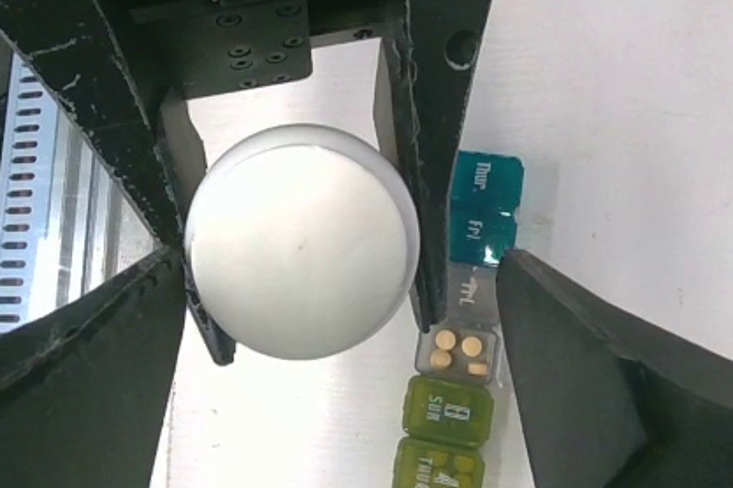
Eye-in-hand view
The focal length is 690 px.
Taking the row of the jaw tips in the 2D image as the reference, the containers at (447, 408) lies below it.
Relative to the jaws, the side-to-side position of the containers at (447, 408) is 4.8 centimetres to the right.
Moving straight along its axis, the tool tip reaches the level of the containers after 4.3 centimetres.
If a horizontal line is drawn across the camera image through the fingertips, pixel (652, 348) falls below it.
